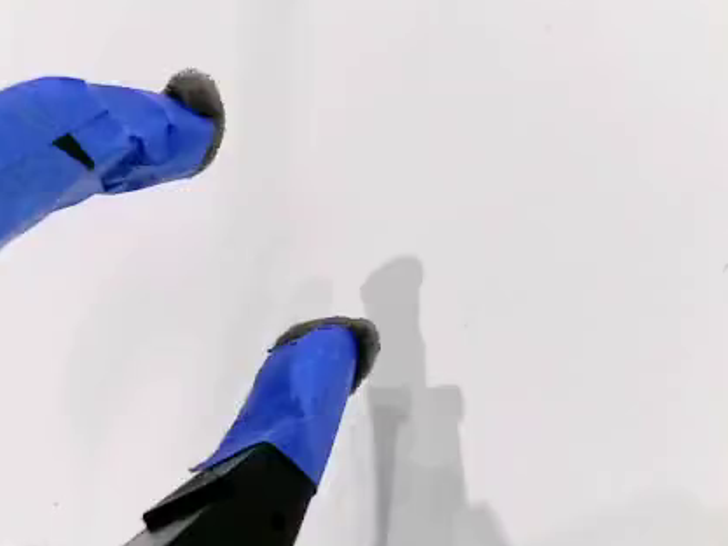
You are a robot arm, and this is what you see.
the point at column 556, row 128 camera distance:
6.2in
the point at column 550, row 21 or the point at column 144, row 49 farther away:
The point at column 144, row 49
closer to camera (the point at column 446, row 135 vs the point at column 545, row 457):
The point at column 545, row 457
